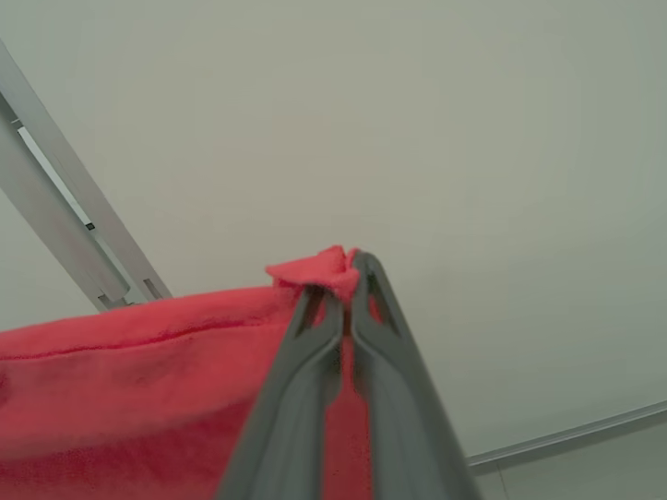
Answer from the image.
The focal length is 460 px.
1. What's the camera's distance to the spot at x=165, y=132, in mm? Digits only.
403
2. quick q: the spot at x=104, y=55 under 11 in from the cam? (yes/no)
no
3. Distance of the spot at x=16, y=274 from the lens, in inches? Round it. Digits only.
18
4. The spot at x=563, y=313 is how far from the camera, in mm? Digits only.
506
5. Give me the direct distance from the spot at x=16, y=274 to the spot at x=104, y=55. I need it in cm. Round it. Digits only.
25
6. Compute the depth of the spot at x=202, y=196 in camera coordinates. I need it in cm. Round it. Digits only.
43
